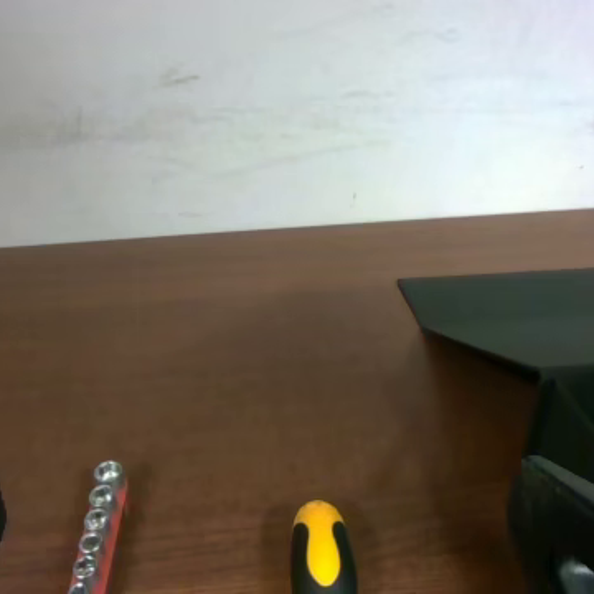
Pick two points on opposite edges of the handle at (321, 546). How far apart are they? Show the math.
Actual size ≈ 2.5 cm
Edge pixels: (292, 546), (348, 546)
Size in the image = 348 − 292 = 56 px
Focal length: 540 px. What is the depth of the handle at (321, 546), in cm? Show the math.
Distance from the camera = focal length × actual size ÷ size in the image = 540 × 2.5 ÷ 56 = 24.1 cm
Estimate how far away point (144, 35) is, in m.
0.508
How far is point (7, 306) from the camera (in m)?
0.488
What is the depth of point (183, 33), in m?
0.510
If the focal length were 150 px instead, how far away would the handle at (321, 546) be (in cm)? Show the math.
Distance from the camera = focal length × actual size ÷ size in the image = 150 × 2.5 ÷ 56 = 6.7 cm
